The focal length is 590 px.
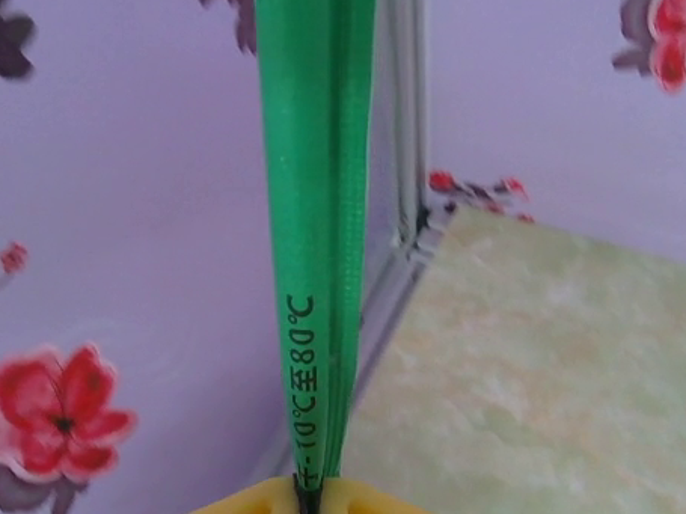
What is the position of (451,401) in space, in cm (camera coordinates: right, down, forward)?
(9.3, 12.4, 50.9)

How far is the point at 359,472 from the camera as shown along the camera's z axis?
0.482 m

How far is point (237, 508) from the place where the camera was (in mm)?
76

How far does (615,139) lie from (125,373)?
1.362 feet

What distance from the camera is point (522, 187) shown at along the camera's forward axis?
1.909ft

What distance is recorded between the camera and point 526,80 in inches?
19.35

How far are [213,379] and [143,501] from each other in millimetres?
94

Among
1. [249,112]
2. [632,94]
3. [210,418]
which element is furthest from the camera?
[632,94]

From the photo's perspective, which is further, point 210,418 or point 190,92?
point 210,418

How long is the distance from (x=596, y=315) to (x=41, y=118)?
476mm

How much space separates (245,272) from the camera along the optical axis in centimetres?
41.4

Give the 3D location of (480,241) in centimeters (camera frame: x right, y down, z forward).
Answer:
(13.6, -1.4, 60.4)

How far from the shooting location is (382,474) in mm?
479

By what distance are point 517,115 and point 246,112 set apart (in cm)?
26.4

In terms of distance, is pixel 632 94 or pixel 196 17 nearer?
pixel 196 17

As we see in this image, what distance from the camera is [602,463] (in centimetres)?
46.4

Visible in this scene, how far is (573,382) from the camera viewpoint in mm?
507
